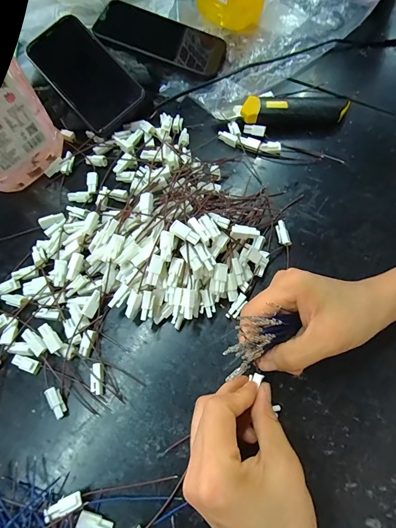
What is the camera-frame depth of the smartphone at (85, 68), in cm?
37.4
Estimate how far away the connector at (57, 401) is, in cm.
26.4
